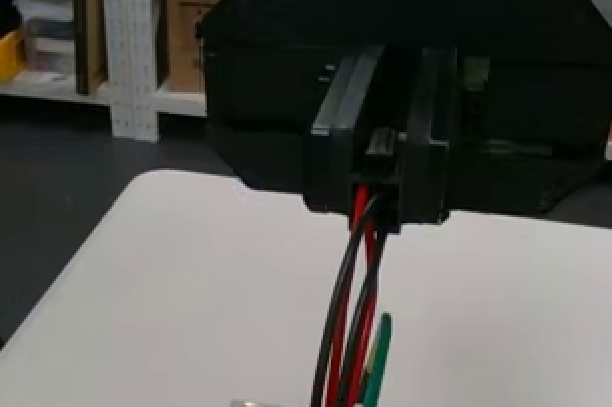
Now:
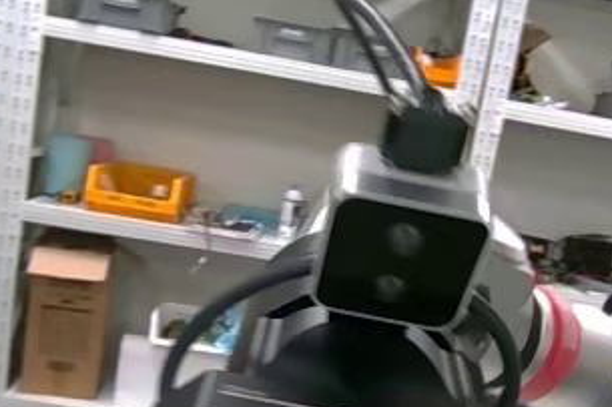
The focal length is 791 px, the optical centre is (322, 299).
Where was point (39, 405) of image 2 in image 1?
[188, 103]
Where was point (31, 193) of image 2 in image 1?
out of view
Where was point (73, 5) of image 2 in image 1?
out of view
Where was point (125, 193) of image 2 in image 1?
out of view
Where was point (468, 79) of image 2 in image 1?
out of view
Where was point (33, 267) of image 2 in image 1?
out of view
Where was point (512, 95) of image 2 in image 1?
out of view
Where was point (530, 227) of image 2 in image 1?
out of view
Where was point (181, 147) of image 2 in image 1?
out of view
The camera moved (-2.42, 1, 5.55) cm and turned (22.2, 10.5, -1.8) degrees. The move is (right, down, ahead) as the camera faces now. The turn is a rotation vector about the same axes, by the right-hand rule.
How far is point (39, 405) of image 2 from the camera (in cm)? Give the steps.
In image 1: (188, 103)
Lens distortion: small
Corrected for the turn = (188, 103) rotated by (-22.2, -10.5, 1.8) degrees = (37, 406)
Shift in x = 37 - 39 = -2 px, too small to triangulate
Estimated depth: about 248.4 cm
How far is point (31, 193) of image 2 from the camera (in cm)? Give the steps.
In image 1: out of view, so can't triangulate
Estimated depth: about 247.8 cm
